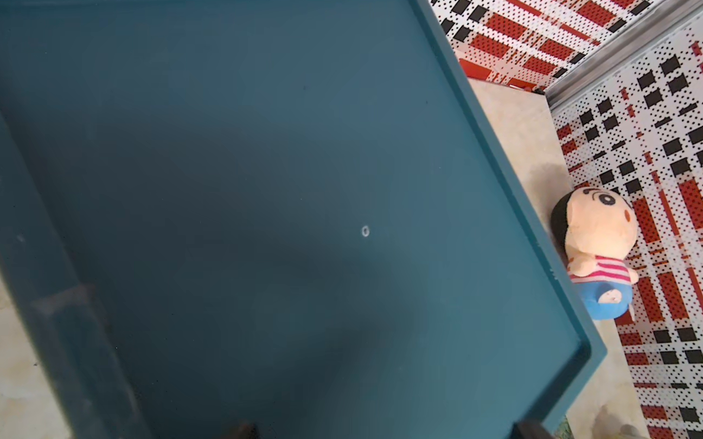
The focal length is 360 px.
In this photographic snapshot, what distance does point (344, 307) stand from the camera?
0.436ft

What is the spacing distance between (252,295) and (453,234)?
9.1cm

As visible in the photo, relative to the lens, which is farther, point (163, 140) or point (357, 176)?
point (357, 176)

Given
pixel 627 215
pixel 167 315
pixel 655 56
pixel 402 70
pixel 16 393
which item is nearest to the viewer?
pixel 167 315

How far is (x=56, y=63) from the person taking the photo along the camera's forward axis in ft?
0.40

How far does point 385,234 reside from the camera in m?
0.15

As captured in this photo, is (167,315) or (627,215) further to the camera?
(627,215)

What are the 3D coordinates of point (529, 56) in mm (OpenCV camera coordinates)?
(287, -244, 574)

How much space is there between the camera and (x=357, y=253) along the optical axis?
5.59 inches

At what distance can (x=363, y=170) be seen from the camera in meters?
0.16

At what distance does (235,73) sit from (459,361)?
13.8 centimetres

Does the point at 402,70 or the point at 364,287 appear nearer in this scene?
the point at 364,287

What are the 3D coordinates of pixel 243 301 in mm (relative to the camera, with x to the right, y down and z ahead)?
(-34, 25, 121)

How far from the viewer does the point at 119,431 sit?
9.5cm

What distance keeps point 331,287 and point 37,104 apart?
102 millimetres

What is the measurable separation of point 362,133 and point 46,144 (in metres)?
0.11

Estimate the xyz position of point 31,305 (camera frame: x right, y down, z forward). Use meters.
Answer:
(-0.079, 0.020, 0.096)

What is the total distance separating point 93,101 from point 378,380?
12.7 centimetres

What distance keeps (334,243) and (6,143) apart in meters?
0.10

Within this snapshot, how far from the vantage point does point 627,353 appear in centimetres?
57.9

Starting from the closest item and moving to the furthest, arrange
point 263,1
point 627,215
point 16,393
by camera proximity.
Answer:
point 263,1 → point 16,393 → point 627,215

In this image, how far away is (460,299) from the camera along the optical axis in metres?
0.15

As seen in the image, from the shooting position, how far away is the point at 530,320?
164mm
